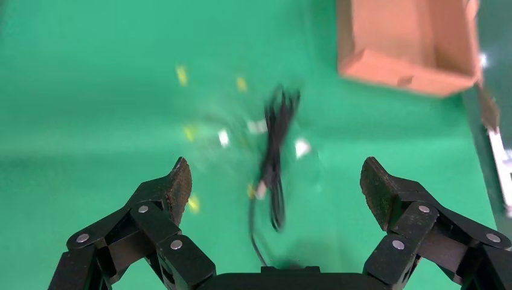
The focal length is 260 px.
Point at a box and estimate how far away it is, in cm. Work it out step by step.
Location: (410, 42)
Opposite edges: (337, 48), (479, 48)
Apparent span = 479 − 337 = 142 px
Physical span ≈ 19.8 cm
Distance from the camera = focal length × physical span ÷ apparent span = 260 × 19.8 ÷ 142 = 36.3 cm
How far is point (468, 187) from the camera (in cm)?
35.9
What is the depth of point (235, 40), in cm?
32.0
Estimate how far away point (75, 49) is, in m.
0.271
